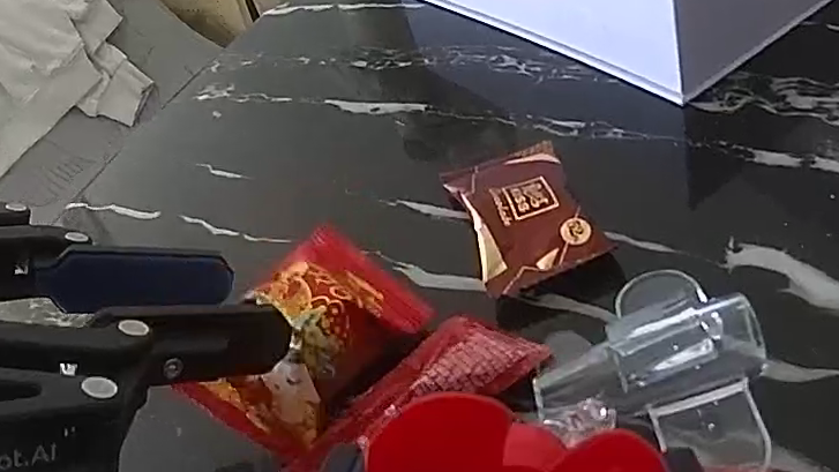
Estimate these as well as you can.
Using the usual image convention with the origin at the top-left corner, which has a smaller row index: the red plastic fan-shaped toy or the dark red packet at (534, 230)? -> the dark red packet
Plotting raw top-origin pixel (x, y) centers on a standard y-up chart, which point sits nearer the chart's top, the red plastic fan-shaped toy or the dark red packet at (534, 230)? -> the red plastic fan-shaped toy
